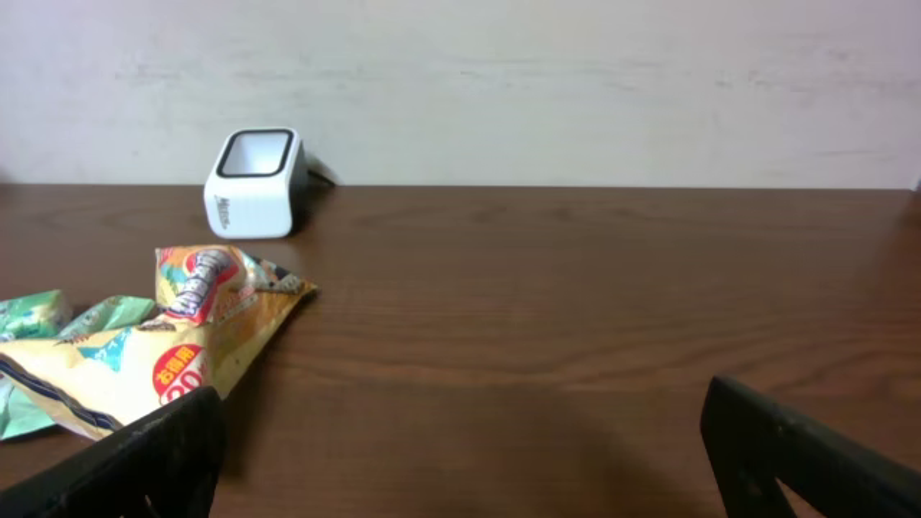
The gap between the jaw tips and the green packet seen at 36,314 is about 38.5 centimetres.
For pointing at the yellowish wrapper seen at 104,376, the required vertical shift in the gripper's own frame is down.
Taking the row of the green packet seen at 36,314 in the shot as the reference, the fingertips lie below it.
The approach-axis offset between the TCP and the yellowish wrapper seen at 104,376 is 10.9 centimetres.
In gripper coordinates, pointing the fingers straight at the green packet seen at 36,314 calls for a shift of 30.4 centimetres left and 10.5 centimetres down.
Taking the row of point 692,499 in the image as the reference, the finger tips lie above it.
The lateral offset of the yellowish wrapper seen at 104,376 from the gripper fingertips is 17.3 centimetres left.
